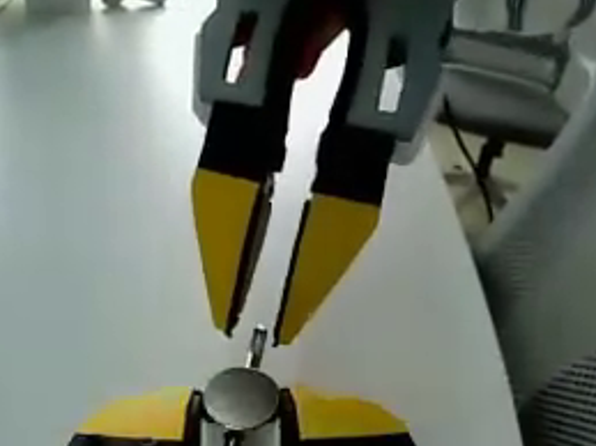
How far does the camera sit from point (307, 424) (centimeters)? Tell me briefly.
Around 9.8 cm.
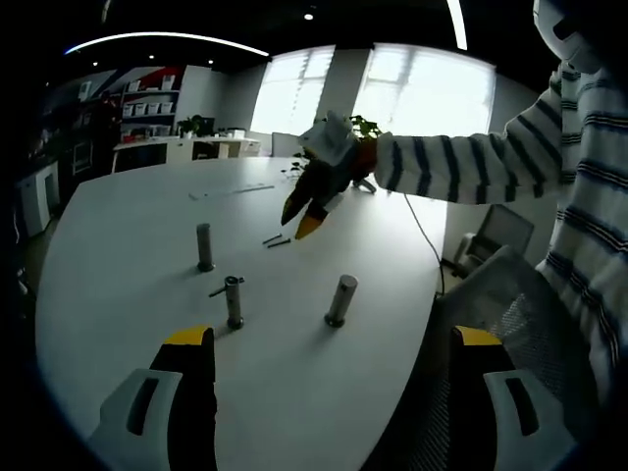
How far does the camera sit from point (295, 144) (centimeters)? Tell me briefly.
Around 184.2 cm.
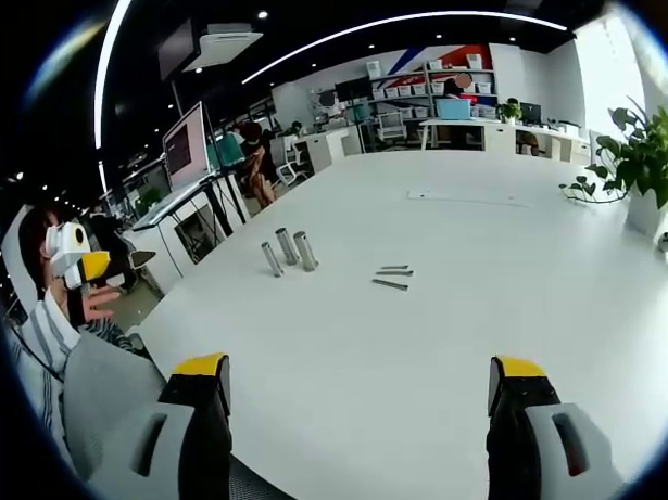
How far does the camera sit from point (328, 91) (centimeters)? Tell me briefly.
Around 461.4 cm.
